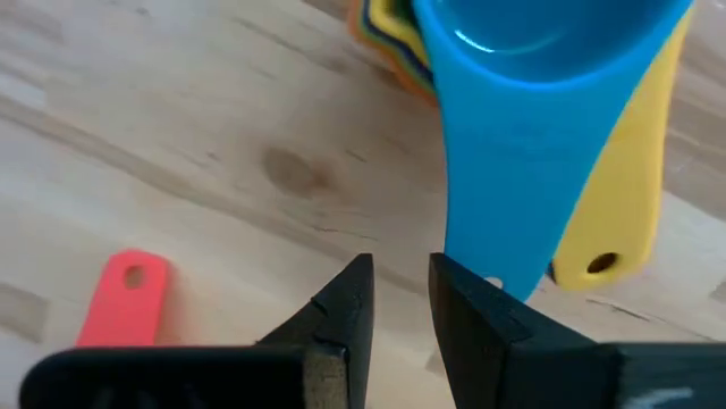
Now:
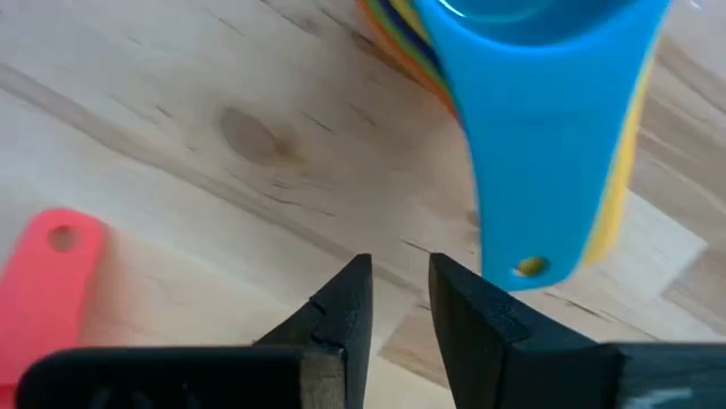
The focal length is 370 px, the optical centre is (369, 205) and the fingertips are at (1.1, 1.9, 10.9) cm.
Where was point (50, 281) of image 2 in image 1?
[126, 316]
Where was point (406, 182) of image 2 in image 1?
[440, 203]
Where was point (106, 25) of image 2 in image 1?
[159, 85]
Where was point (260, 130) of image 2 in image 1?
[299, 165]
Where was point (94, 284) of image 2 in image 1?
[163, 316]
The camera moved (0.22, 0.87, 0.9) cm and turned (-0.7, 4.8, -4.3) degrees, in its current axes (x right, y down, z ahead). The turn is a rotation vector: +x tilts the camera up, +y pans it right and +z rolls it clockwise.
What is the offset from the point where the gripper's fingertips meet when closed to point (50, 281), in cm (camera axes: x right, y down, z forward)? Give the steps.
Match in image 1: (126, 316)
Lens distortion: small
With the camera's turn undone = (126, 316) rotated by (0.7, -4.8, 4.3) degrees = (72, 297)
Shift in x = 72 − 50 = 22 px
Pixels from centre = 72 − 369 = -297 px
Depth = (focal length × move right − pixels from centre × move ahead) / shift = (370 × 0.22 − (-297) × 0.9) / 22 = (81.4 − (-267.3)) / 22 = 348.7 / 22 = 15.8 cm
Right of the camera ≈ -13.9 cm
Down from the camera ≈ 3.3 cm
Offset = (right, down, depth) − fingertips = (-13.9, 3.3, 15.8) − (1.1, 1.9, 10.9) = (-15.0, 1.4, 4.9) cm
Would closing now pinch that exact spot? no
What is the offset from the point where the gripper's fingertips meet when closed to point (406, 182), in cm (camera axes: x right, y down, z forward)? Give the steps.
Match in image 1: (440, 203)
Lens distortion: small
With the camera's turn undone = (440, 203) rotated by (0.7, -4.8, 4.3) degrees = (408, 203)
Shift in y = 203 − 182 = 21 px
Pixels from centre = 203 − 205 = -2 px
Depth = (focal length × move down − pixels from centre × move ahead) / shift = (370 × 0.87 − (-2) × 0.9) / 21 = (321.9 − (-1.8)) / 21 = 323.7 / 21 = 15.4 cm
Right of the camera = (x − centre x) × depth / focal length = (406 − 369) × 15.4 / 370 = 1.5 cm
Down from the camera = (y − centre y) × depth / focal length = (182 − 205) × 15.4 / 370 = -1.0 cm
Offset = (right, down, depth) − fingertips = (1.5, -1.0, 15.4) − (1.1, 1.9, 10.9) = (0.4, -2.9, 4.5) cm
Would closing now pinch that exact spot? no
